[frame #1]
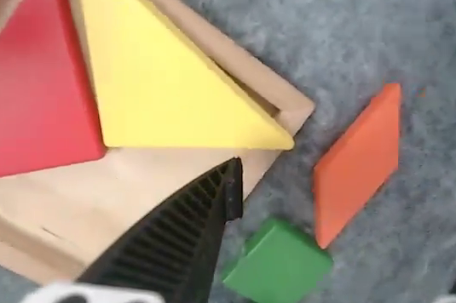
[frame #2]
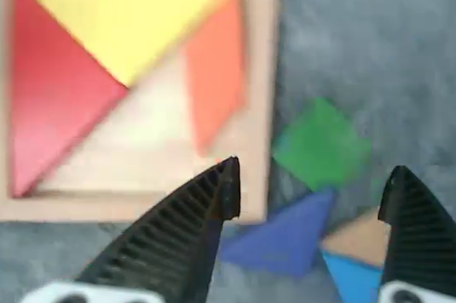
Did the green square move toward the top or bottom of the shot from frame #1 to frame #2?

top

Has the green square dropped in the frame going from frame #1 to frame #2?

no

